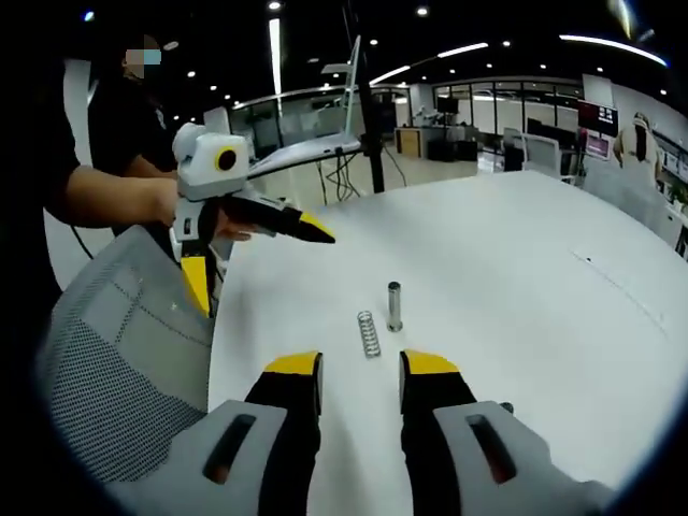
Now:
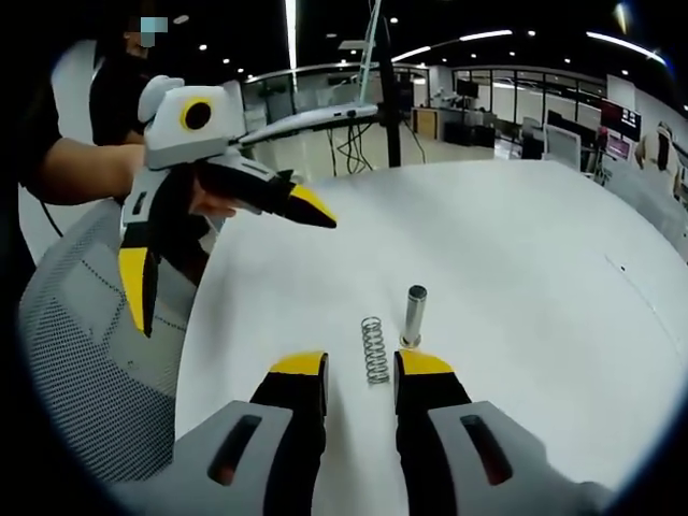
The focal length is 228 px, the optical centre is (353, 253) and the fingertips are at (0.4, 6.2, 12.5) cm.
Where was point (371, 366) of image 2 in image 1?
[367, 348]
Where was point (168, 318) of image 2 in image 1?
[187, 332]
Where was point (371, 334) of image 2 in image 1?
[365, 325]
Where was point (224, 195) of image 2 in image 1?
[244, 221]
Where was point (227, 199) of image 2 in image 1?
[245, 225]
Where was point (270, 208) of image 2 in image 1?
[283, 230]
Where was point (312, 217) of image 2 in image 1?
[316, 236]
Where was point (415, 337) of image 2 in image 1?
[398, 323]
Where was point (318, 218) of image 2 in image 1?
[321, 237]
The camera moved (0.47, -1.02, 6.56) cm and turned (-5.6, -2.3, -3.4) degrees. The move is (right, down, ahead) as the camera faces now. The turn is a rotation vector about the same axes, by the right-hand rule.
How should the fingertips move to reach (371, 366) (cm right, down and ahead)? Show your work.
In image 1: (367, 348)
Lens distortion: too large to triangulate
Depth ≈ 14.8 cm
Right of the camera ≈ 1.3 cm
Down from the camera ≈ 8.0 cm
From the fingertips = (right, down, depth) - fingertips = (1.3, 8.0, 14.8) - (0.4, 6.2, 12.5) = (0.9, 1.8, 2.3) cm
Would closing now pinch that exact spot? no
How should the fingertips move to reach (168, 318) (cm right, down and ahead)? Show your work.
In image 1: (187, 332)
Lens distortion: too large to triangulate
Depth ≈ 18.0 cm
Right of the camera ≈ -20.1 cm
Down from the camera ≈ 7.1 cm
From the fingertips = (right, down, depth) - fingertips = (-20.1, 7.1, 18.0) - (0.4, 6.2, 12.5) = (-20.5, 0.9, 5.5) cm
Would closing now pinch that exact spot? no
